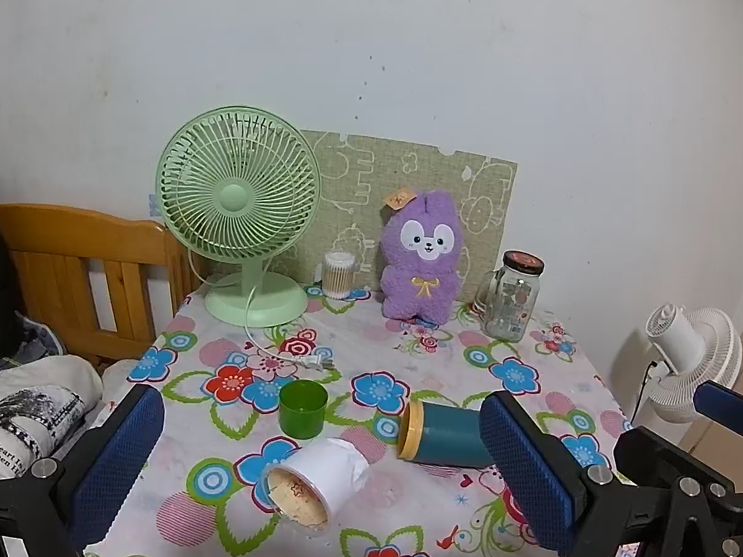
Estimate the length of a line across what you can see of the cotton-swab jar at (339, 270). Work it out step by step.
Physical size ≈ 8.6 cm
Opposite edges: (338, 299), (341, 251)
Size in pixels = sqrt((341 - 338)^2 + (299 - 251)^2) = 48 px
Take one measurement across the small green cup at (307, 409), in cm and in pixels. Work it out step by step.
Physical size ≈ 4.8 cm
Opposite edges: (279, 408), (326, 410)
Size in pixels = sqrt((326 - 279)^2 + (410 - 408)^2) = 47 px
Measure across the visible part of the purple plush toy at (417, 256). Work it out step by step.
Physical size ≈ 13.4 cm
Opposite edges: (381, 255), (460, 258)
Size in pixels = sqrt((460 - 381)^2 + (258 - 255)^2) = 79 px
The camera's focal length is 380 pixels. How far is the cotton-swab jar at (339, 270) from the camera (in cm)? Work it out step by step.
Depth = focal length * physical size / size in pixels = 380 * 8.6 / 48 = 68.1 cm
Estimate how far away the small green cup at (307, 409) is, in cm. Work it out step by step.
Depth = focal length * physical size / size in pixels = 380 * 4.8 / 47 = 38.8 cm
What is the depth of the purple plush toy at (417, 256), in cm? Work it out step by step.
Depth = focal length * physical size / size in pixels = 380 * 13.4 / 79 = 64.5 cm
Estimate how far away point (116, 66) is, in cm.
57.7
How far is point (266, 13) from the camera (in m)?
0.534
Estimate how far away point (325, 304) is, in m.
0.662
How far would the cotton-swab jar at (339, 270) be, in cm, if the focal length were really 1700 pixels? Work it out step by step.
Depth = focal length * physical size / size in pixels = 1700 * 8.6 / 48 = 304.6 cm
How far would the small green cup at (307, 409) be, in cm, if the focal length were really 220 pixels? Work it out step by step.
Depth = focal length * physical size / size in pixels = 220 * 4.8 / 47 = 22.5 cm
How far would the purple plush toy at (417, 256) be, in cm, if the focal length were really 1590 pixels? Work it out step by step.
Depth = focal length * physical size / size in pixels = 1590 * 13.4 / 79 = 269.7 cm
